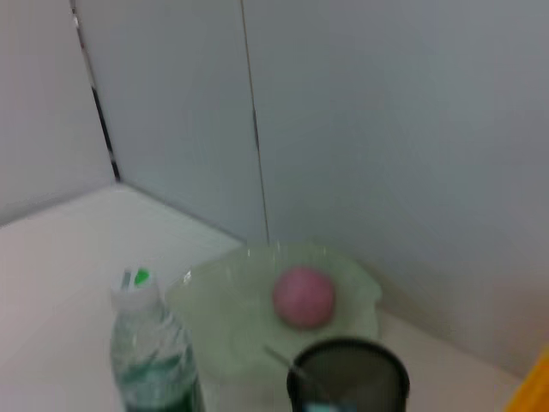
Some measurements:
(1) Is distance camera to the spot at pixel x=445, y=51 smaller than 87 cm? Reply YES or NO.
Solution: YES
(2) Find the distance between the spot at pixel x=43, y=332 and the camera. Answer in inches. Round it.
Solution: about 23 in
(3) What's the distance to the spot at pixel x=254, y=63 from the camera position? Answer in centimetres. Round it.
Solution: about 56 cm
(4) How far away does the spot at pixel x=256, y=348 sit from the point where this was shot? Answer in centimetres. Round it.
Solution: about 54 cm
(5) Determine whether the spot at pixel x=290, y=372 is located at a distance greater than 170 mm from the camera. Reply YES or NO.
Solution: YES
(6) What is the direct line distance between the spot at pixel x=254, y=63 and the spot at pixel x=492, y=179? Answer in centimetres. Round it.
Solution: about 28 cm
